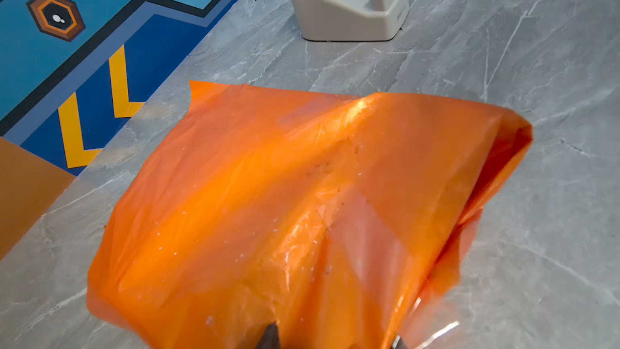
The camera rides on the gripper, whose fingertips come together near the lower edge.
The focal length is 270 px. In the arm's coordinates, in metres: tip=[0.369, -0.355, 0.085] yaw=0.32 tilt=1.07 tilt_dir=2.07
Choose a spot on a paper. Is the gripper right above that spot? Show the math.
Paper: pixel (288, 199)
Going straight down, the gripper lands at: (328, 343)
Offset right in the image ≈ -0.015 m
Offset up in the image ≈ 0.051 m
Image right, in the arm's axes = (cos(yaw), sin(yaw)) = (cos(0.32), sin(0.32)) = (0.949, 0.315)
Image up, in the arm's axes = (-sin(yaw), cos(yaw)) = (-0.315, 0.949)
Move = offset right · image right + offset up · image up = -0.015 · (0.949, 0.315) + 0.051 · (-0.315, 0.949) = (-0.030, 0.044) m
Target = tip + move = (0.369, -0.355) + (-0.030, 0.044) = (0.339, -0.311) m
Length of the move = √((-0.030)² + 0.044²) = 0.053 m
Lined up (within 0.02 m)? 0.053 ≥ 0.02, so no
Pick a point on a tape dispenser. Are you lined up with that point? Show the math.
Tape dispenser: pixel (347, 9)
Going straight down, the gripper lands at: (328, 343)
Offset right in the image ≈ 0.010 m
Offset up in the image ≈ 0.273 m
Image right, in the arm's axes = (cos(yaw), sin(yaw)) = (cos(0.32), sin(0.32)) = (0.949, 0.315)
Image up, in the arm's axes = (-sin(yaw), cos(yaw)) = (-0.315, 0.949)
Move = offset right · image right + offset up · image up = 0.010 · (0.949, 0.315) + 0.273 · (-0.315, 0.949) = (-0.077, 0.262) m
Target = tip + move = (0.369, -0.355) + (-0.077, 0.262) = (0.292, -0.093) m
Length of the move = √((-0.077)² + 0.262²) = 0.273 m
Lined up (within 0.02 m)? 0.273 ≥ 0.02, so no
